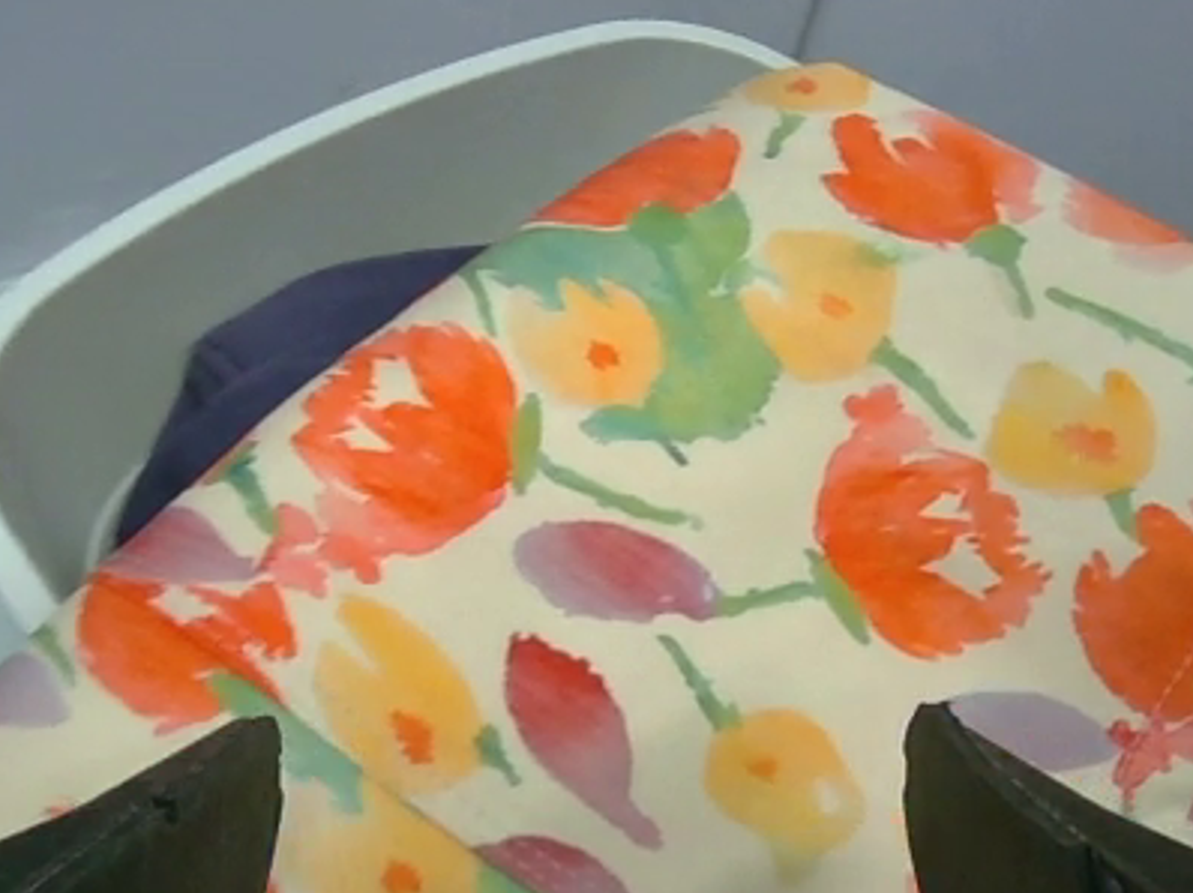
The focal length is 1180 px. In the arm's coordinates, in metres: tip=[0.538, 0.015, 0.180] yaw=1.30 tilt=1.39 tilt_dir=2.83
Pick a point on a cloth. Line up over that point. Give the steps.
Cloth: pixel (831, 421)
Spot straight below the gripper: (551, 827)
Gap right in the image ≈ 0.048 m
Gap up in the image ≈ 0.075 m
Image right, in the arm's axes = (cos(yaw), sin(yaw)) = (cos(1.30), sin(1.30)) = (0.267, 0.964)
Image up, in the arm's axes = (-sin(yaw), cos(yaw)) = (-0.964, 0.267)
Move = gap right × image right + gap up × image up = 0.048 × (0.267, 0.964) + 0.075 × (-0.964, 0.267) = (-0.059, 0.066) m
Target = tip + move = (0.538, 0.015) + (-0.059, 0.066) = (0.479, 0.081) m
Length of the move = √((-0.059)² + 0.066²) = 0.089 m
Lined up to begin with (within 0.02 m)? 0.089 ≥ 0.02, so no
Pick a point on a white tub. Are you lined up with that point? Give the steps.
White tub: pixel (445, 157)
Spot straight below the gripper: (551, 827)
Gap right in the image ≈ -0.026 m
Gap up in the image ≈ 0.212 m
Image right, in the arm's axes = (cos(yaw), sin(yaw)) = (cos(1.30), sin(1.30)) = (0.267, 0.964)
Image up, in the arm's axes = (-sin(yaw), cos(yaw)) = (-0.964, 0.267)
Move = gap right × image right + gap up × image up = -0.026 × (0.267, 0.964) + 0.212 × (-0.964, 0.267) = (-0.211, 0.032) m
Target = tip + move = (0.538, 0.015) + (-0.211, 0.032) = (0.327, 0.047) m
Length of the move = √((-0.211)² + 0.032²) = 0.213 m
Lined up (within 0.02 m)? 0.213 ≥ 0.02, so no
